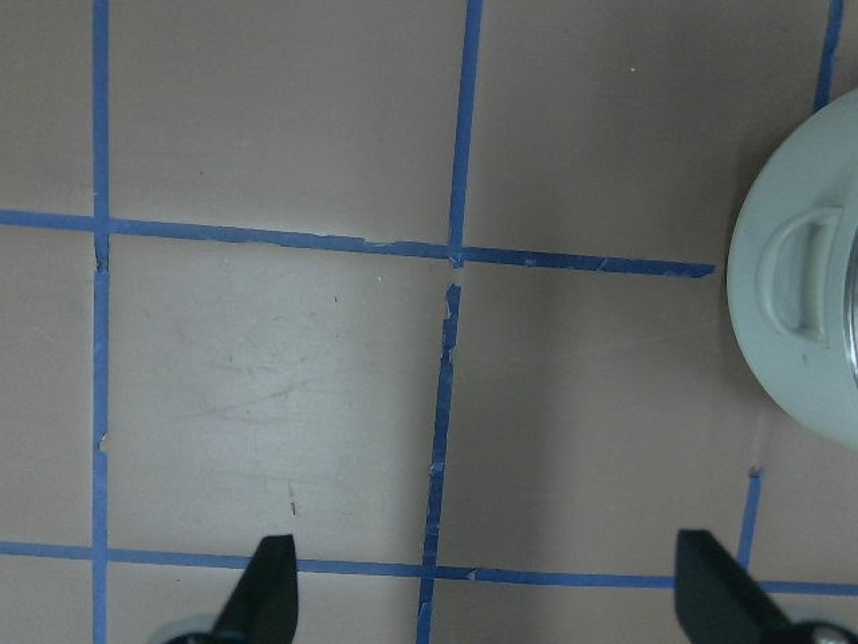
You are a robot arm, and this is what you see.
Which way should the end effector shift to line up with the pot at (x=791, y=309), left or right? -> That's right.
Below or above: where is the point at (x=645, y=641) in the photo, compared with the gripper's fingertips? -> The point at (x=645, y=641) appears below the gripper's fingertips in the photo.
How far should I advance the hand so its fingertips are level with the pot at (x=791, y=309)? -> Approx. 0.183 m.
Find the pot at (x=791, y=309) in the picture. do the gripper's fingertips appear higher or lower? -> The gripper's fingertips are lower in the picture.
